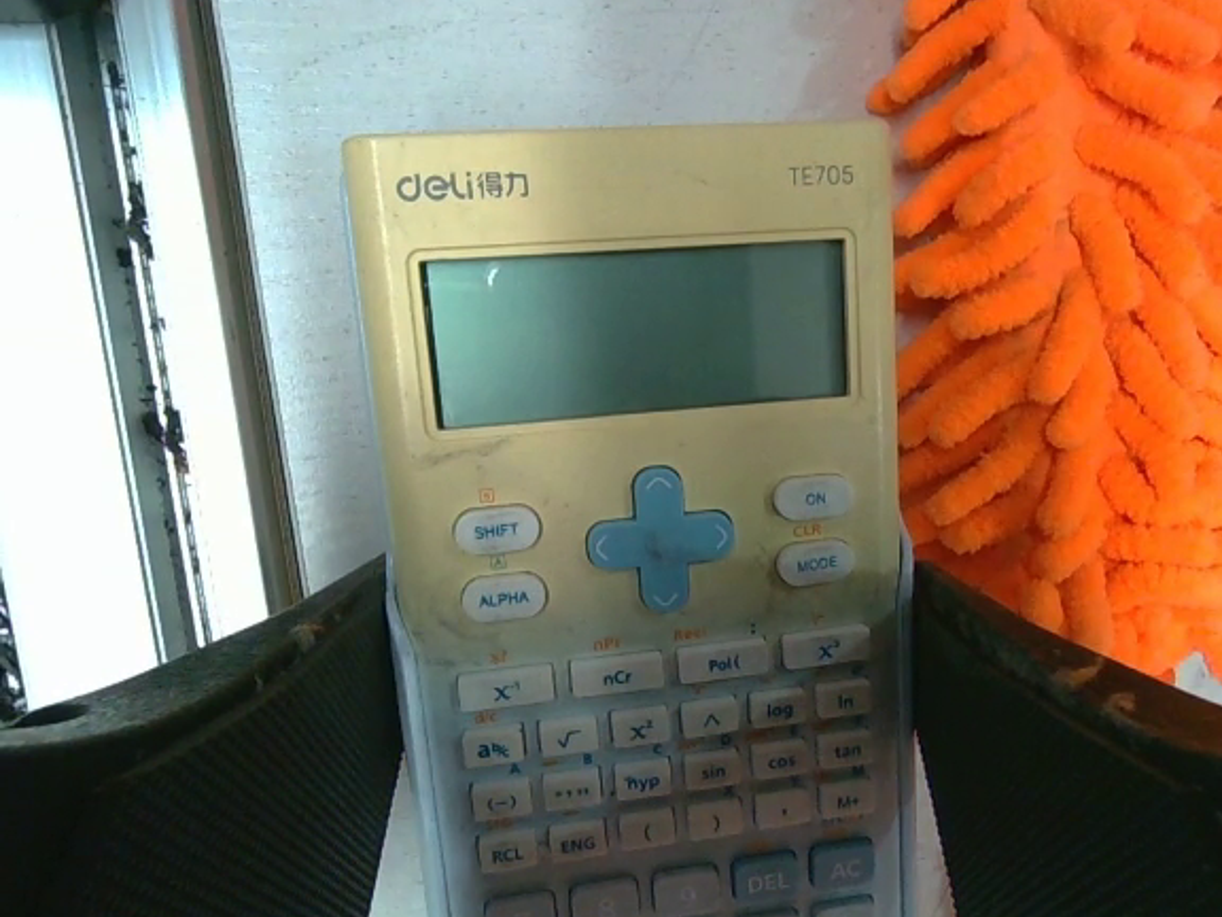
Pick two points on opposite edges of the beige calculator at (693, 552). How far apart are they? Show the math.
Physical span: about 6.9 cm
Endpoints: (392, 563), (901, 545)
Span in the image = sqrt((901 - 392)^2 + (563 - 545)^2) = 509 px
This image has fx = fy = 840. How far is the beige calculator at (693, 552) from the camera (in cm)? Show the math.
Depth = focal length * physical span / span in the image = 840 * 6.9 / 509 = 11.4 cm
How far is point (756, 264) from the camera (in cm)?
10.8
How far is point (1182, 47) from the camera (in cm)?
13.8
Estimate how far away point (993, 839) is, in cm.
9.9
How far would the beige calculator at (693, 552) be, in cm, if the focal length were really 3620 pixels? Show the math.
Depth = focal length * physical span / span in the image = 3620 * 6.9 / 509 = 49.1 cm
